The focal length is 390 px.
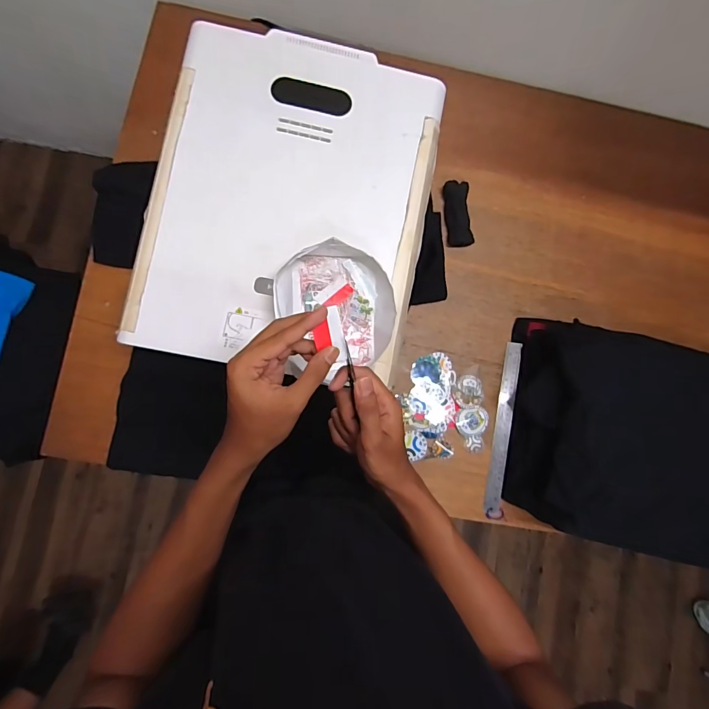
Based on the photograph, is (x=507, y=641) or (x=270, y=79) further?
(x=270, y=79)

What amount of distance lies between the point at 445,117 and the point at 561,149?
256mm

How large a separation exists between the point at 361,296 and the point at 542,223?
46.4cm

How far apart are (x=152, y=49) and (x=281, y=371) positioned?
2.652ft

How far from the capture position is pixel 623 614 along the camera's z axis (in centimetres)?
155.8

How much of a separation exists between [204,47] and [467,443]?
789mm

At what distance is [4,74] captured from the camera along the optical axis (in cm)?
139.8

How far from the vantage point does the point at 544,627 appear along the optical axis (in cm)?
151.3

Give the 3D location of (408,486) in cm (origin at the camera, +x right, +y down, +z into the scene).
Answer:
(5.6, 13.5, 40.2)

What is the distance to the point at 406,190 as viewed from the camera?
0.598 meters

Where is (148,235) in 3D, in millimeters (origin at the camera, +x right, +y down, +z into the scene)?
(-301, -175, 575)

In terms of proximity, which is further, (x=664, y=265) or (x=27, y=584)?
(x=27, y=584)

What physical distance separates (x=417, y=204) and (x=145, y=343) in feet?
1.484

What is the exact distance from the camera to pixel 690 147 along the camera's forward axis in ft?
2.723

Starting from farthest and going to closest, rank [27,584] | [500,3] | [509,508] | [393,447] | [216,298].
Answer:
[27,584] > [500,3] > [509,508] > [216,298] > [393,447]

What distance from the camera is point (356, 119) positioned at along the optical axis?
1.977 ft

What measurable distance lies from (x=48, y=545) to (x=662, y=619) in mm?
2364

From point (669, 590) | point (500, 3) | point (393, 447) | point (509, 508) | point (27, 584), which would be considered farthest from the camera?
point (669, 590)

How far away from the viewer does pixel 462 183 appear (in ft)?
2.513

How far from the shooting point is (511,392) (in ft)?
2.482

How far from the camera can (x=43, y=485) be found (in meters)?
1.401

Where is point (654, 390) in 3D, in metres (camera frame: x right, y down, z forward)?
(0.600, 0.072, 0.783)

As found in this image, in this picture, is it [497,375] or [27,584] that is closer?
[497,375]
